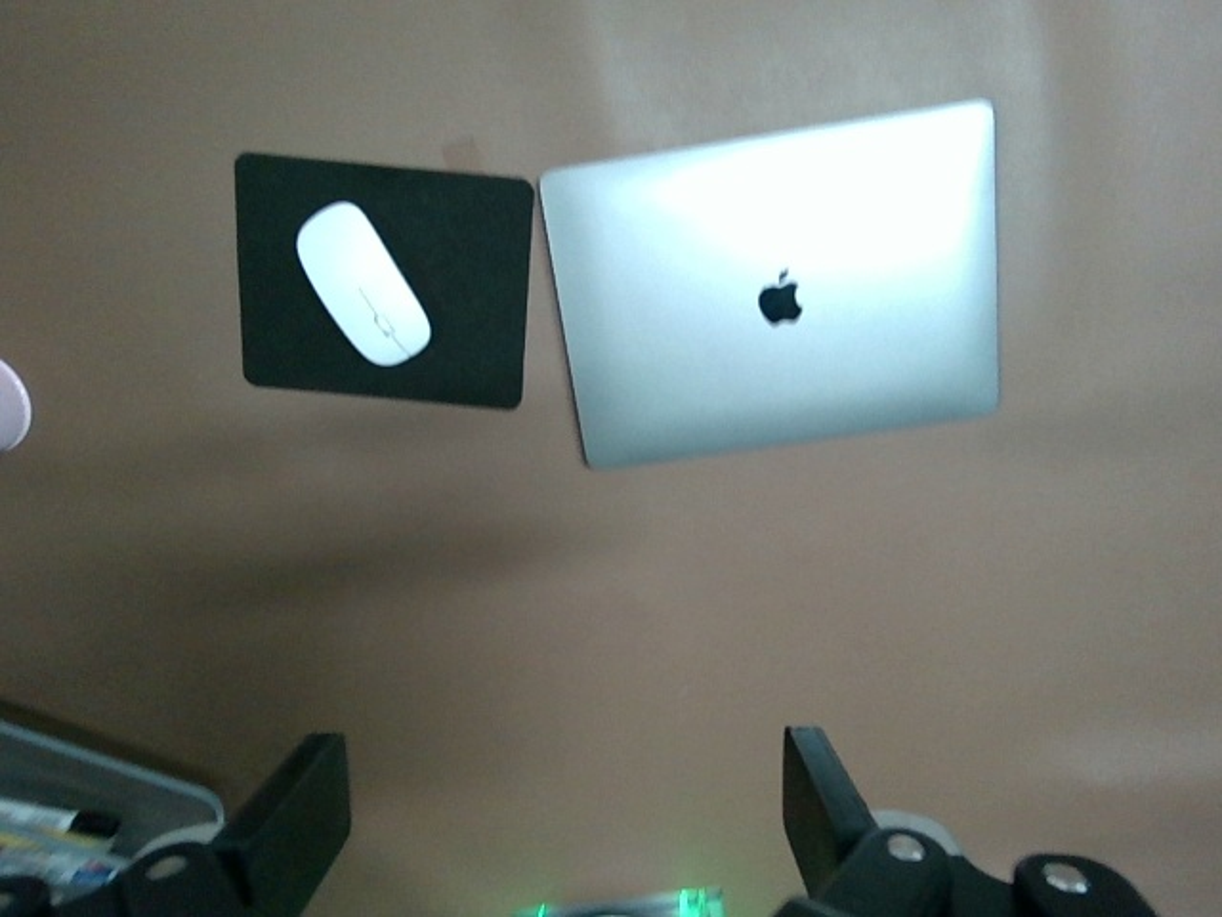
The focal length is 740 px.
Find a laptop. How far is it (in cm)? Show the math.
Position in the image: (787, 287)
Edges: (561, 325), (995, 255)
Size in pixels = √((995 - 561)² + (325 - 255)²) = 440 px
Physical size ≈ 30.2 cm
Distance from the camera = focal length · physical size / size in pixels = 740 · 30.2 / 440 = 50.8 cm
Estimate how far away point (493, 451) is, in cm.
55.0
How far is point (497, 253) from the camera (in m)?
0.51
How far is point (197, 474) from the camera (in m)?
0.56
